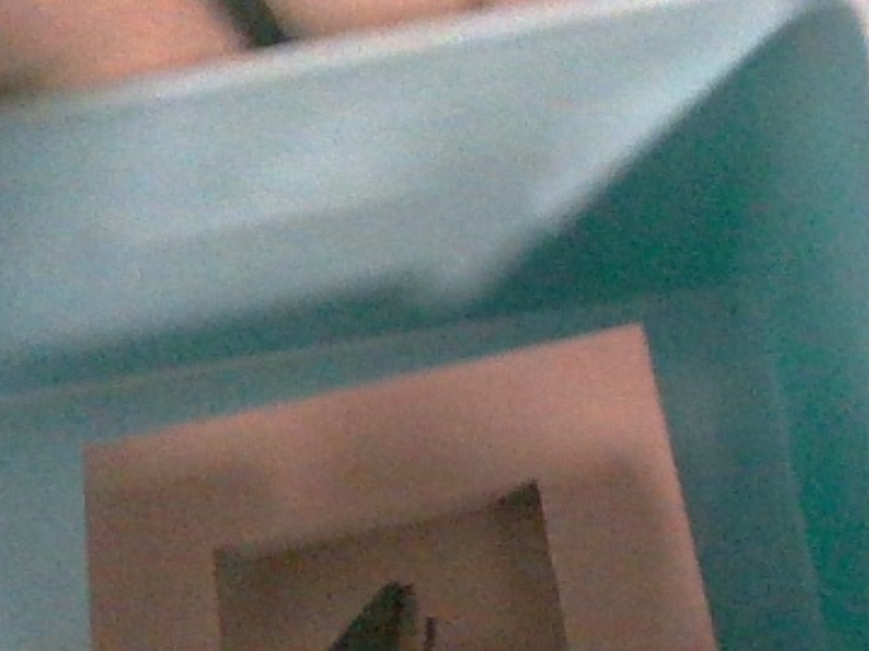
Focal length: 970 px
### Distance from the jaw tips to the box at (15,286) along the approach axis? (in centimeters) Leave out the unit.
10.1

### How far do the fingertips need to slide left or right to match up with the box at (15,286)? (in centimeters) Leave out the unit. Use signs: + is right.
-11.4

